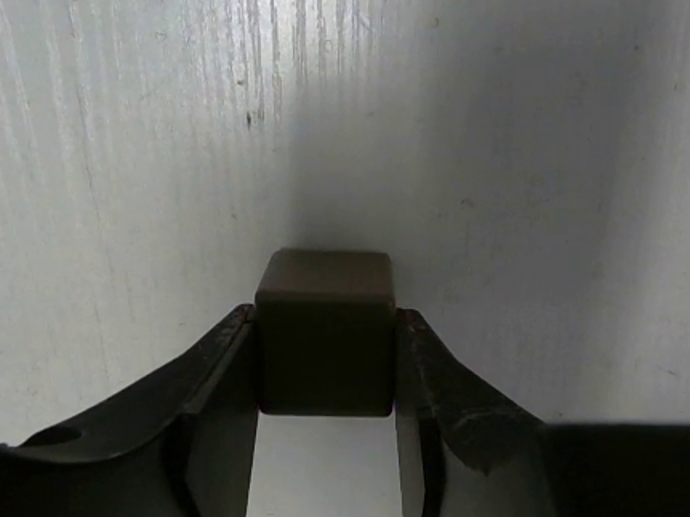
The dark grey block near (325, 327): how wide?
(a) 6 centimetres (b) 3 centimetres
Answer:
b
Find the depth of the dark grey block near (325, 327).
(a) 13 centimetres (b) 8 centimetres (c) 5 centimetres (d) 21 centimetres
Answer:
a
